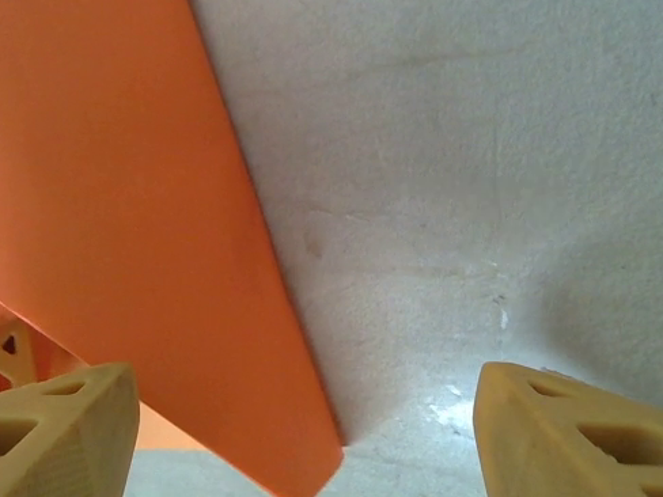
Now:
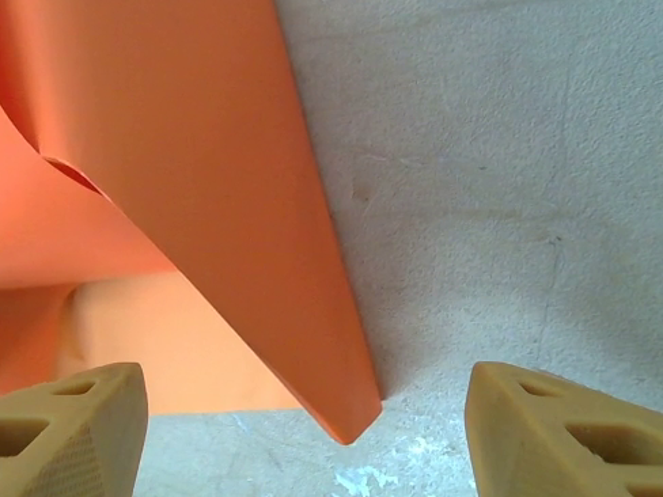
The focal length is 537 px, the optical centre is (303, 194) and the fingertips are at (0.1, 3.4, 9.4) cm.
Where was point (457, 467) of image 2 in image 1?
out of view
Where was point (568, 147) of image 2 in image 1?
[502, 206]
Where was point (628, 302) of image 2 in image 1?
[572, 360]
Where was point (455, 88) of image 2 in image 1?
[389, 145]
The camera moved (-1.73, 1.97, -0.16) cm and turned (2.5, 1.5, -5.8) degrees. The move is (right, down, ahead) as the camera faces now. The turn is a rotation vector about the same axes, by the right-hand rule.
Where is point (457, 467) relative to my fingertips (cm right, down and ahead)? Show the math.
Same point in image 1: out of view, so can't triangulate
Depth ~ 12.4 cm
Right of the camera = (x - centre x) * depth / focal length = (457 - 303) * 12.4 / 537 = 3.6 cm
Down from the camera = (y - centre y) * depth / focal length = (467 - 194) * 12.4 / 537 = 6.3 cm
From the fingertips = (right, down, depth) - fingertips = (3.6, 6.3, 12.4) - (0.1, 3.4, 9.4) = (3.5, 2.9, 3.0) cm
Is that point where the fingertips would close? no
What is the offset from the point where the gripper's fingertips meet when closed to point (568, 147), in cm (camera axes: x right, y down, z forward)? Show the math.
Same point in image 1: (502, 206)
Lens distortion: small
Without the rotation = (502, 206) rotated by (-2.5, -1.5, 5.8) degrees = (483, 248)
Disparity in y = 248 - 147 = 101 px
Pixels from centre = 248 - 194 = 54 px
Depth = (focal length * move down - pixels from centre * move ahead) / disparity = (537 * 1.97 - 54 * (-0.16)) / 101 = (1057.89 - (-8.64)) / 101 = 1066.53 / 101 = 10.6 cm
Right of the camera = (x - centre x) * depth / focal length = (568 - 303) * 10.6 / 537 = 5.2 cm
Down from the camera = (y - centre y) * depth / focal length = (147 - 194) * 10.6 / 537 = -0.9 cm
From the fingertips = (right, down, depth) - fingertips = (5.2, -0.9, 10.6) - (0.1, 3.4, 9.4) = (5.1, -4.3, 1.2) cm
Is that point where the fingertips would close? no
